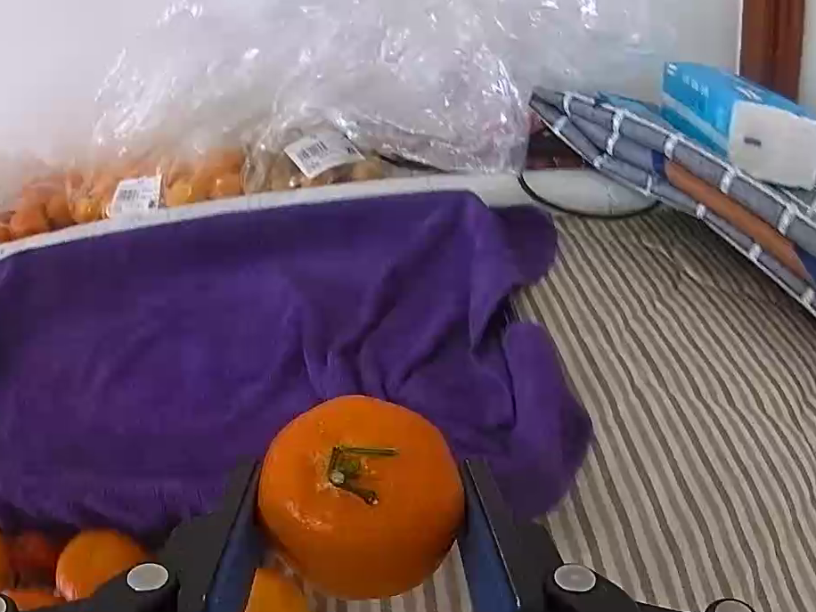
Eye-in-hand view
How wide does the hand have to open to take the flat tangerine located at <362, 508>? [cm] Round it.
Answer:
4
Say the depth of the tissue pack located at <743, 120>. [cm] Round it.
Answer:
29
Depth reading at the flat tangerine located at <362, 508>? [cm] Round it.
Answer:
10
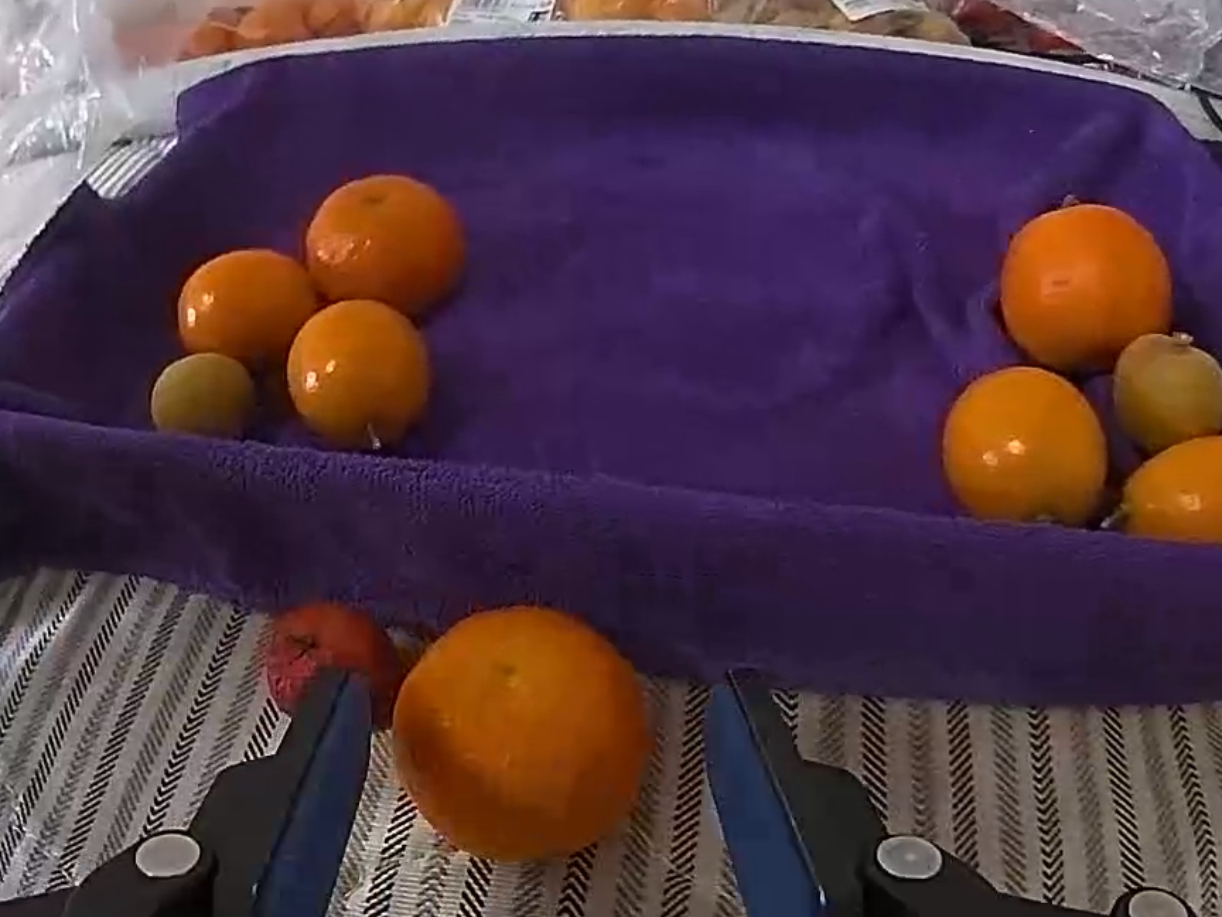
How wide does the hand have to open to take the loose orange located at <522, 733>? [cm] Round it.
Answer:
4
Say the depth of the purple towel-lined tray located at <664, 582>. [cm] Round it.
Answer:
14
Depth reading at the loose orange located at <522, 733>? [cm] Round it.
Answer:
12
